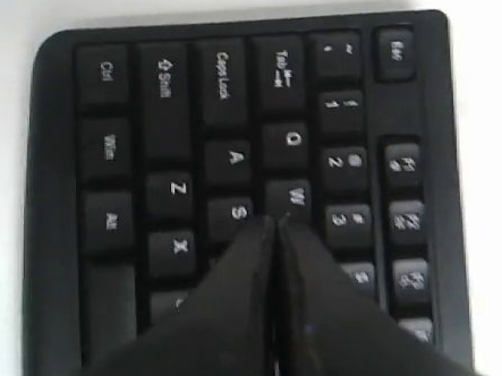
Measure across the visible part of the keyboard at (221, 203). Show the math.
Physical size: about 14.2 cm
Endpoints: (25, 218), (458, 186)
Apparent size = sqrt((458 - 25)^2 + (218 - 186)^2) = 434 px
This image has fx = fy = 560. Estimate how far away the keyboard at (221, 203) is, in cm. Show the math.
Depth = focal length * physical size / apparent size = 560 * 14.2 / 434 = 18.3 cm
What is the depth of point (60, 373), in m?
0.178
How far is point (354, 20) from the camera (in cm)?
18.7
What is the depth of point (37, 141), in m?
0.185
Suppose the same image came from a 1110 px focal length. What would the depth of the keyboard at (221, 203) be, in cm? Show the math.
Depth = focal length * physical size / apparent size = 1110 * 14.2 / 434 = 36.3 cm
